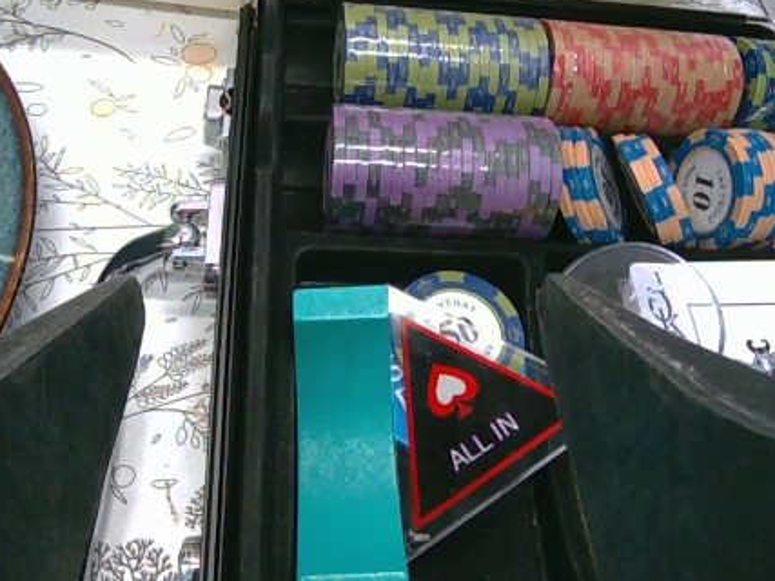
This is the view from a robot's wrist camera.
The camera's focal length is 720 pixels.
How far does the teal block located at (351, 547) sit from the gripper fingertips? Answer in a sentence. The teal block located at (351, 547) lies roughly 2.3 inches from the fingertips.
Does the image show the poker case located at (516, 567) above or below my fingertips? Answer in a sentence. The poker case located at (516, 567) appears below the fingertips in the image.
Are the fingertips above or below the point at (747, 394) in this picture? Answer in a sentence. In the picture, the fingertips are above the point at (747, 394).
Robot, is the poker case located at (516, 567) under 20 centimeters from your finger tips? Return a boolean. True
